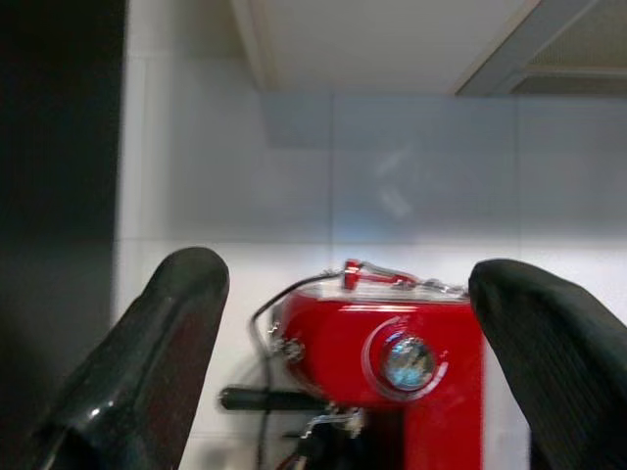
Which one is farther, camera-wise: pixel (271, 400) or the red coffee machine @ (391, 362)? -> Pixel (271, 400)
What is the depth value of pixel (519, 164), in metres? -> 0.609 metres
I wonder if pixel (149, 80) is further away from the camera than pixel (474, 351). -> Yes
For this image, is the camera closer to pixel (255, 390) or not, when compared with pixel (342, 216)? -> Yes
